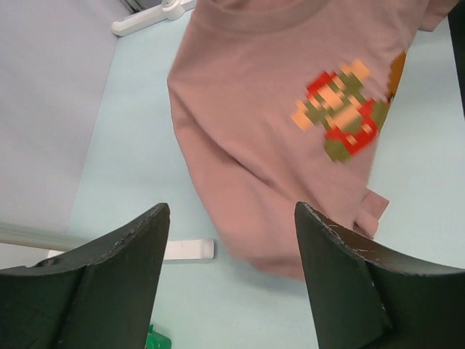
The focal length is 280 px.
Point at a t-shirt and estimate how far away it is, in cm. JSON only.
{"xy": [283, 85], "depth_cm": 33.9}
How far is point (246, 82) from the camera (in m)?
0.338
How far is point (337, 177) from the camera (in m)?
0.335
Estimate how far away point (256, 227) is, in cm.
32.2
